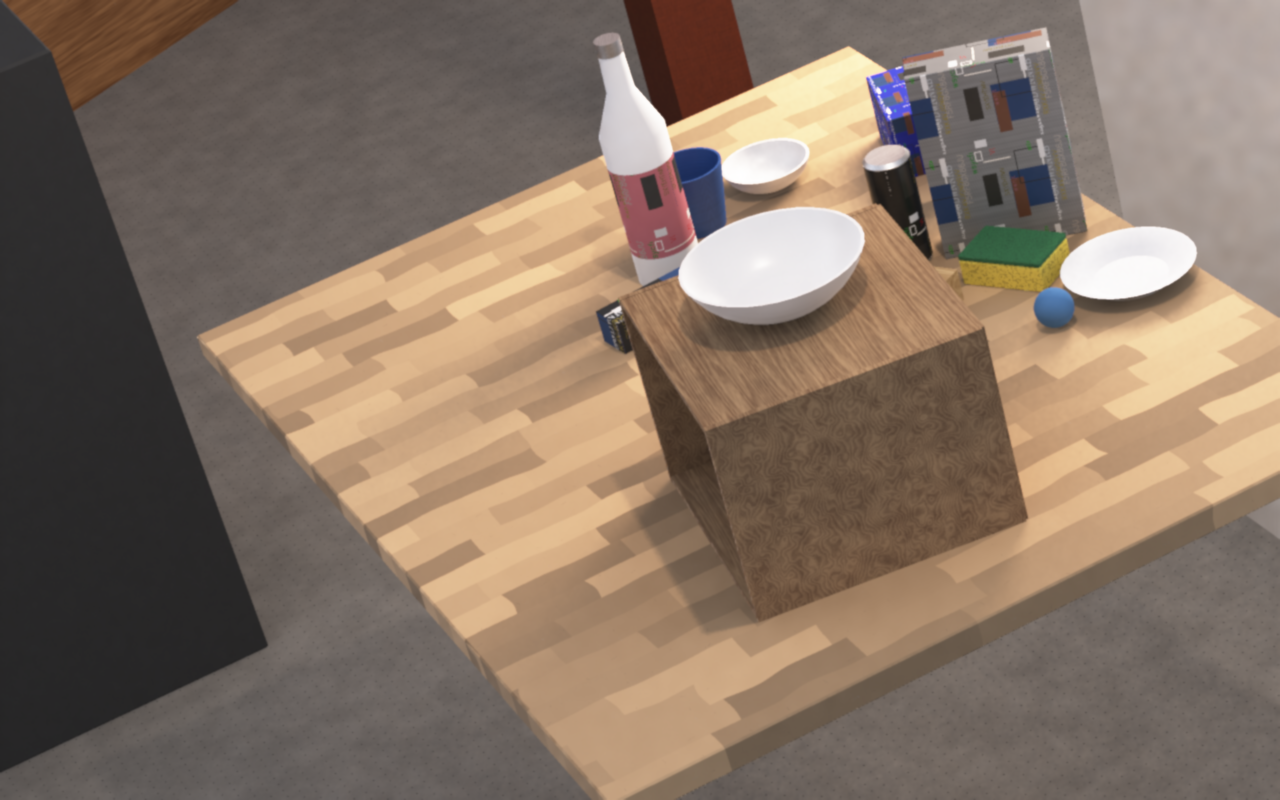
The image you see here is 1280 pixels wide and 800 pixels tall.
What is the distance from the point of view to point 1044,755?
14.868 ft

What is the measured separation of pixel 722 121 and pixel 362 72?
8.070 feet

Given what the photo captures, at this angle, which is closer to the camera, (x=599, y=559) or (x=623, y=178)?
(x=599, y=559)

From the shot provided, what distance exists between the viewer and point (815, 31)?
6467mm

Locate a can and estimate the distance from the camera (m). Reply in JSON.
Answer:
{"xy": [898, 192], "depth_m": 3.956}

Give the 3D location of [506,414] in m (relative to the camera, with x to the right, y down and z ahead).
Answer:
(-0.146, 0.016, 3.956)

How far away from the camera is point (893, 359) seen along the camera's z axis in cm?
341.4

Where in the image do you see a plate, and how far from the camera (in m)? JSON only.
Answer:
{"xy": [1128, 263], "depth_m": 3.896}

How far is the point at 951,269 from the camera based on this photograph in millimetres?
3908

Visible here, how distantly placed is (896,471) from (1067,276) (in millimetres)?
503

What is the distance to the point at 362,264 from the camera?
4345mm

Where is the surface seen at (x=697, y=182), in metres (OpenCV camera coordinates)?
(0.066, -0.248, 4.141)

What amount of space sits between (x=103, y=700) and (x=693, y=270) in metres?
1.811

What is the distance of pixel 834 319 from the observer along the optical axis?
11.501 feet

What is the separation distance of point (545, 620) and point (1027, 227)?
2.518 feet

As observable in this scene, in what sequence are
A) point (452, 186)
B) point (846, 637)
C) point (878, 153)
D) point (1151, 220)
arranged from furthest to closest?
point (452, 186), point (1151, 220), point (878, 153), point (846, 637)

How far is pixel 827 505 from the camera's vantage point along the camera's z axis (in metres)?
3.461

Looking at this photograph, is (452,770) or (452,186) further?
(452,186)

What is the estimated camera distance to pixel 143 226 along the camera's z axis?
6464 mm
